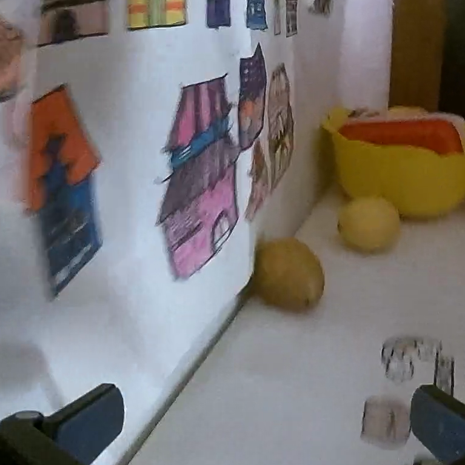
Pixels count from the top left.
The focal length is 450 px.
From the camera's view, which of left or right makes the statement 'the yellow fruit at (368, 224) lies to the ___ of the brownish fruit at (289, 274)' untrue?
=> Left
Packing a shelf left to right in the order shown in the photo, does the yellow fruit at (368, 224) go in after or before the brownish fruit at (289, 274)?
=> After
